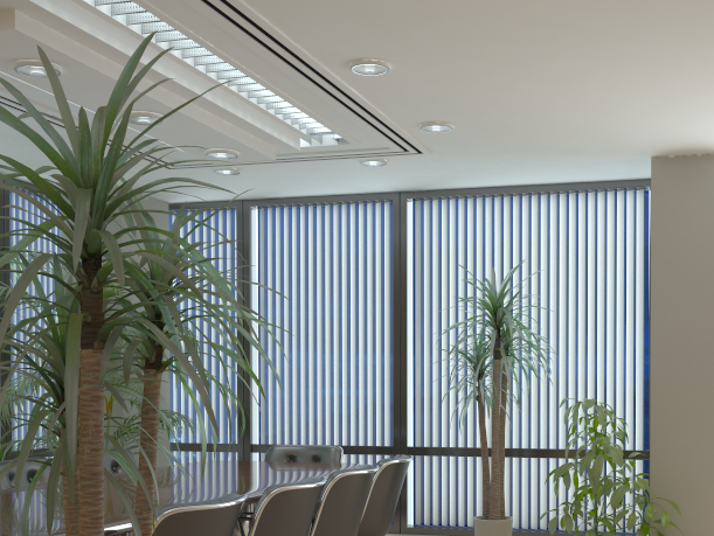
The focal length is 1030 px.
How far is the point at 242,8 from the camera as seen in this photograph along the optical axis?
4884mm

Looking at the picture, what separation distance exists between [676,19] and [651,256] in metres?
3.04

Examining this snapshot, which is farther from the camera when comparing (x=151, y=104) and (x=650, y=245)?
(x=650, y=245)

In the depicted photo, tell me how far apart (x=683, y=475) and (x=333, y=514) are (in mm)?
3098

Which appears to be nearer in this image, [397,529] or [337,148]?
[337,148]

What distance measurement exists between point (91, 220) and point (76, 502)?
62 centimetres

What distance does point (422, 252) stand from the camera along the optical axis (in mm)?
9316

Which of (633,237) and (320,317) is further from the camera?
(320,317)

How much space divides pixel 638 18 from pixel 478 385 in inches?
154

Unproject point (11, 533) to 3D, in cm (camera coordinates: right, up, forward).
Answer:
(-137, -105, 409)

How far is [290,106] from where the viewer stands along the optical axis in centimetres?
661

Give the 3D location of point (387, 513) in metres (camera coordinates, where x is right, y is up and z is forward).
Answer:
(0.19, -1.59, 6.58)

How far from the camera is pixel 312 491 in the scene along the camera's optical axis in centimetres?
504

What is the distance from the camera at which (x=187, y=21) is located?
16.8 ft

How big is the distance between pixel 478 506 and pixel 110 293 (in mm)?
3566

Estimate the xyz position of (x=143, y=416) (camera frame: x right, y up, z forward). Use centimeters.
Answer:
(-48, -33, 234)

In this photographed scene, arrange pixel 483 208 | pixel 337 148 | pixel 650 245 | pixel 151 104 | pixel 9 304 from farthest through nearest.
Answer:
pixel 483 208 → pixel 650 245 → pixel 337 148 → pixel 151 104 → pixel 9 304

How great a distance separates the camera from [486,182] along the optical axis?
8.82 m

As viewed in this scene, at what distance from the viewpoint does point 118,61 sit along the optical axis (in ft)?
17.7

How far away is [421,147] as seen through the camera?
7.52 metres

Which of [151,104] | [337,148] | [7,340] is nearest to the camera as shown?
[7,340]

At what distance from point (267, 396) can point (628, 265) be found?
3.52 meters

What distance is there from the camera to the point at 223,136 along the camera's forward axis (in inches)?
258
